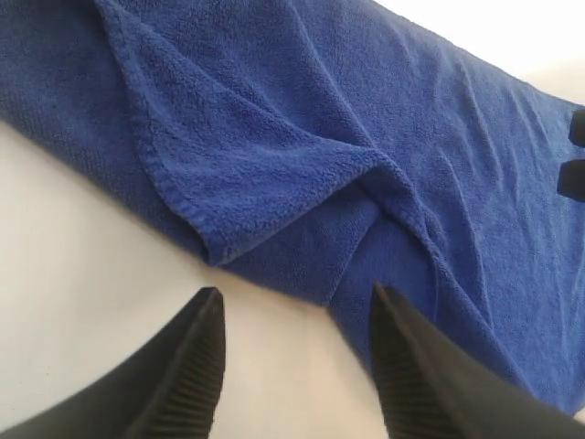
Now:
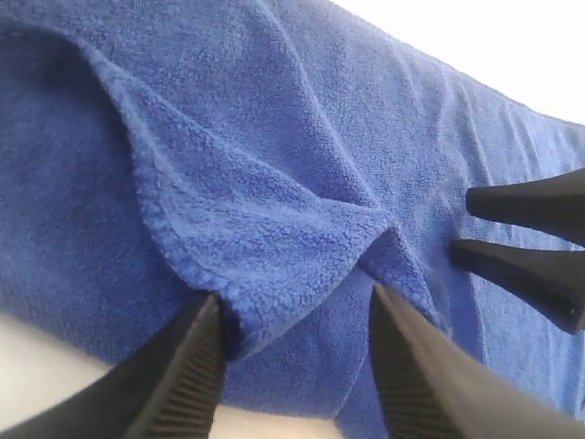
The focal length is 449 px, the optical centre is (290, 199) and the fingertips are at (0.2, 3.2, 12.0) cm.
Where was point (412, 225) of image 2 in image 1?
[410, 170]
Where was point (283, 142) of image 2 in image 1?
[286, 80]
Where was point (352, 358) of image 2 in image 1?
[342, 248]
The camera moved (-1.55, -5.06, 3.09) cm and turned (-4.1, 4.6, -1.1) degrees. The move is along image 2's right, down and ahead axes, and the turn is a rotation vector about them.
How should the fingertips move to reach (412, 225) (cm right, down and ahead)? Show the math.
In image 1: (410, 170)
Lens distortion: small
Corrected for the turn = (410, 170) rotated by (4.1, -4.6, 1.1) degrees = (374, 140)
Shift in y = 140 − 225 = -85 px
Pixels from centre = 140 − 199 = -59 px
Depth = (focal length × move down − pixels from centre × move ahead) / shift = (449 × (-5.06) − (-59) × 3.09) / (-85) = (-2271.94 − (-182.31)) / (-85) = -2089.63 / (-85) = 24.6 cm
Right of the camera = (x − centre x) × depth / focal length = (412 − 290) × 24.6 / 449 = 6.7 cm
Down from the camera = (y − centre y) × depth / focal length = (225 − 199) × 24.6 / 449 = 1.4 cm
From the fingertips = (right, down, depth) − fingertips = (6.7, 1.4, 24.6) − (0.2, 3.2, 12.0) = (6.5, -1.8, 12.6) cm
If I closed now, would that point be between the fingertips? no
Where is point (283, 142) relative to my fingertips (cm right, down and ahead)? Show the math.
In image 1: (286, 80)
Lens distortion: small
Corrected for the turn = (286, 80) rotated by (4.1, -4.6, 1.1) degrees = (252, 44)
Shift in y = 44 − 142 = -98 px
Pixels from centre = 44 − 199 = -155 px
Depth = (focal length × move down − pixels from centre × move ahead) / shift = (449 × (-5.06) − (-155) × 3.09) / (-98) = (-2271.94 − (-478.95)) / (-98) = -1792.99 / (-98) = 18.3 cm
Right of the camera = (x − centre x) × depth / focal length = (283 − 290) × 18.3 / 449 = -0.3 cm
Down from the camera = (y − centre y) × depth / focal length = (142 − 199) × 18.3 / 449 = -2.3 cm
From the fingertips = (right, down, depth) − fingertips = (-0.3, -2.3, 18.3) − (0.2, 3.2, 12.0) = (-0.5, -5.5, 6.3) cm
If I closed now, would that point be between the fingertips? no
